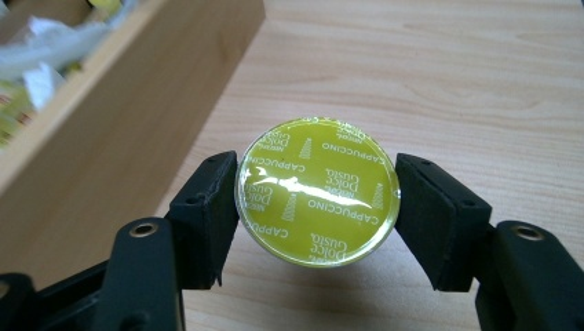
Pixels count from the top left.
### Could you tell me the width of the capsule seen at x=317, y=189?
Approximately 0.047 m

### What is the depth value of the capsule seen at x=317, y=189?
Approximately 0.084 m

